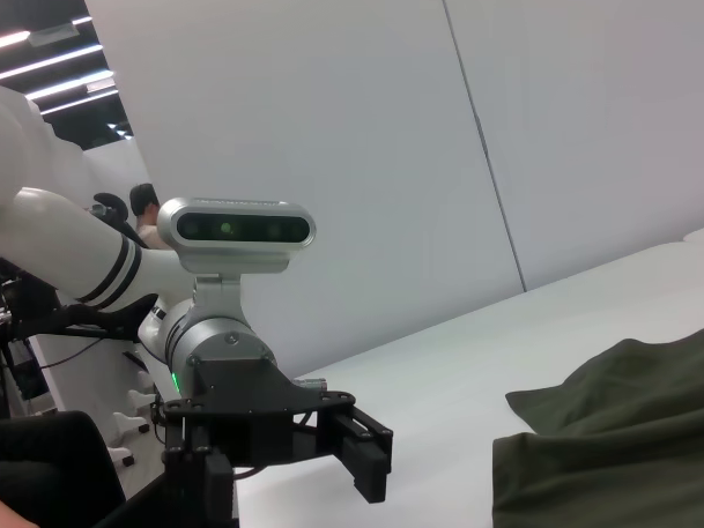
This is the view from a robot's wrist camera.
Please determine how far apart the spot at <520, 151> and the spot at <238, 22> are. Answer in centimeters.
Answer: 38.4 cm.
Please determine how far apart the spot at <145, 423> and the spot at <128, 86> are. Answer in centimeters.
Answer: 317.9 cm.
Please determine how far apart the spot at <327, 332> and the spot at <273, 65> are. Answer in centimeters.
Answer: 33.3 cm.
